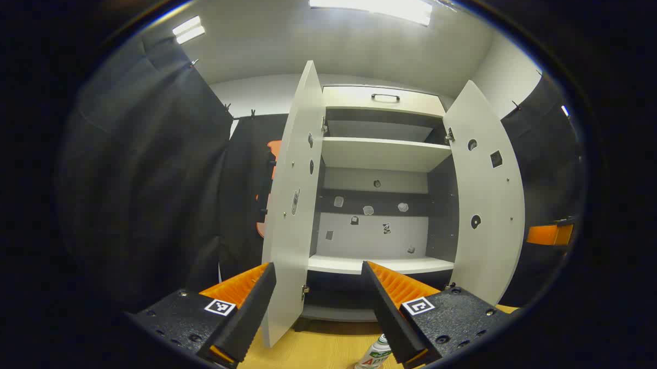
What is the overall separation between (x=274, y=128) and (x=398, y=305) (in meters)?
1.173

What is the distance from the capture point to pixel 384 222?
70.0cm

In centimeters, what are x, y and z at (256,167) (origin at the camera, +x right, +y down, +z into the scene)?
(-42.5, -11.9, 97.3)

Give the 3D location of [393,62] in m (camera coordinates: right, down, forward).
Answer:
(0.771, -1.583, 1.434)

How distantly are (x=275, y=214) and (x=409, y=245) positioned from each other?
0.647 meters

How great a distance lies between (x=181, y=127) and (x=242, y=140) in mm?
493

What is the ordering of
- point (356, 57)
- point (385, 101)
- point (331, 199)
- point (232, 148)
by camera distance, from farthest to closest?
point (356, 57) > point (232, 148) > point (331, 199) > point (385, 101)

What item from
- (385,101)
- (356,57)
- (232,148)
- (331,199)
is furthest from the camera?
(356,57)

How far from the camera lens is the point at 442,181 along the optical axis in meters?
0.598

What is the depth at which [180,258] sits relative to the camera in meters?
0.510

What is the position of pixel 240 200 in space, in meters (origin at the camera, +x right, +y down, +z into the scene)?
(-0.511, 0.109, 0.922)

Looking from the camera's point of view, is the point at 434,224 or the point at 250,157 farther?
the point at 250,157

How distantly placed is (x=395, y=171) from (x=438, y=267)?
51.2 cm

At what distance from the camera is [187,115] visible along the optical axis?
55.5 cm

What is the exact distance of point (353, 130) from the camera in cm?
78.2

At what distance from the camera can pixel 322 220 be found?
0.732 metres

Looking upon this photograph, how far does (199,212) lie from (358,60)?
2126 millimetres

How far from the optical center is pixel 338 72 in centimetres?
164.2

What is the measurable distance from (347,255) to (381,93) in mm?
748

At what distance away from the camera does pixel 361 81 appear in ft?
5.459

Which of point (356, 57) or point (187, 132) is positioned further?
point (356, 57)

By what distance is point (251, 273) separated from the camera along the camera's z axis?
4.60 inches
